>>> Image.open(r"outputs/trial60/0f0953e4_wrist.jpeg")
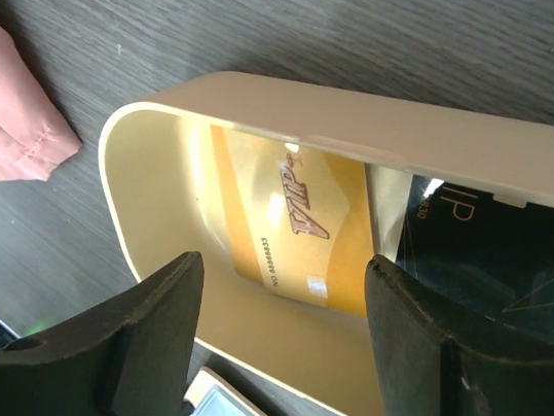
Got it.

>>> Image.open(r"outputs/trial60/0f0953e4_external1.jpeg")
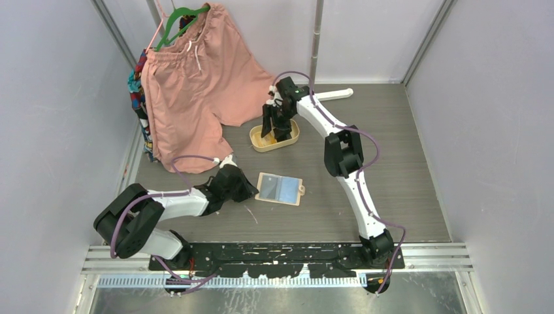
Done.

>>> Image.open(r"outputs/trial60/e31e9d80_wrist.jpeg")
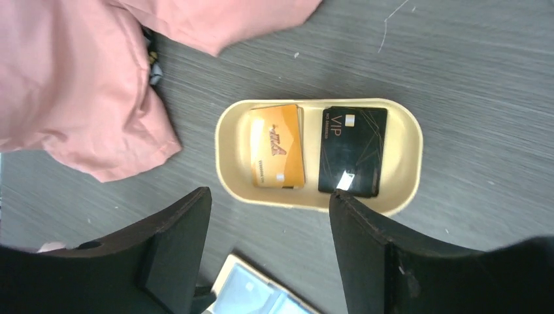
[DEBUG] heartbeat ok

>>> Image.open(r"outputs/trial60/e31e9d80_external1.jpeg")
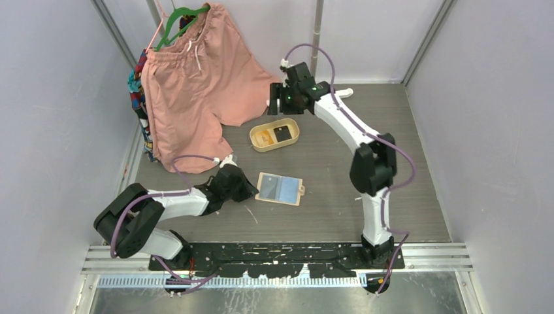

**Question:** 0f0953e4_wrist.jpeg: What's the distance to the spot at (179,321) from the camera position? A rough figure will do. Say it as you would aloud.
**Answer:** twelve centimetres

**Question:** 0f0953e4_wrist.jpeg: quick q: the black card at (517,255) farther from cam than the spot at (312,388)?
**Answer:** no

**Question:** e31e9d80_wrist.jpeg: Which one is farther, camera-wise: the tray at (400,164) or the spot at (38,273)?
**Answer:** the tray at (400,164)

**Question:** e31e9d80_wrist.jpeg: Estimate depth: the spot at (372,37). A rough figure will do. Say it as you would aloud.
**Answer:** twenty-six centimetres

